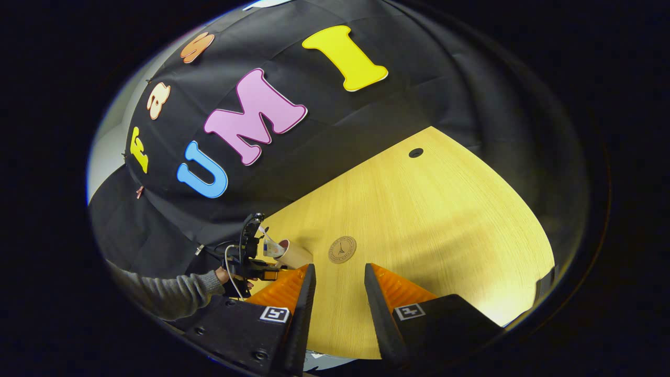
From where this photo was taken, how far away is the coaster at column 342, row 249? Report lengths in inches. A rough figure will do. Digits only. 16
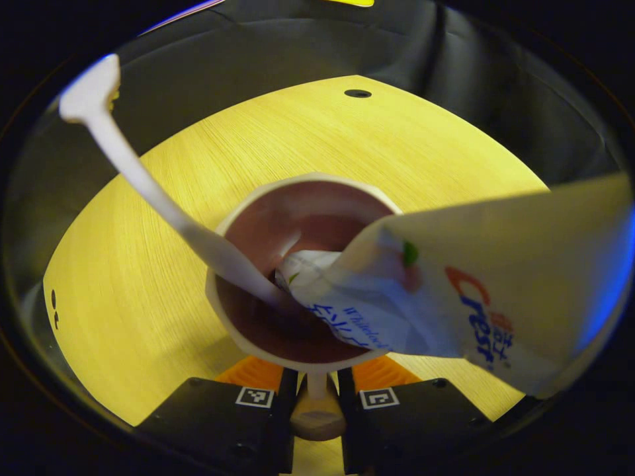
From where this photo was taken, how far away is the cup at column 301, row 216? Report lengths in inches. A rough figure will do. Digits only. 4
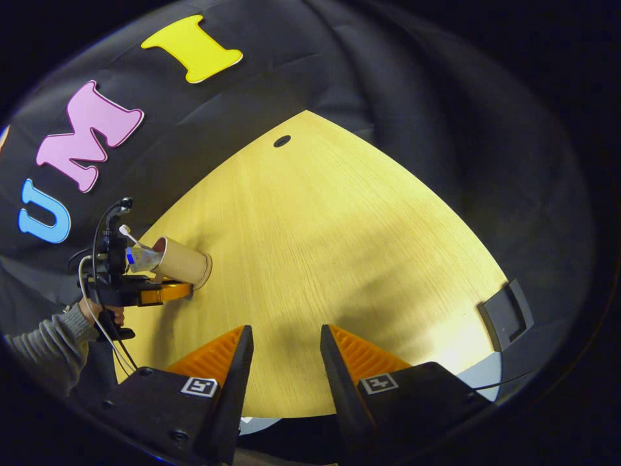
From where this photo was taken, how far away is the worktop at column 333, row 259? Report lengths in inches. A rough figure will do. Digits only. 11
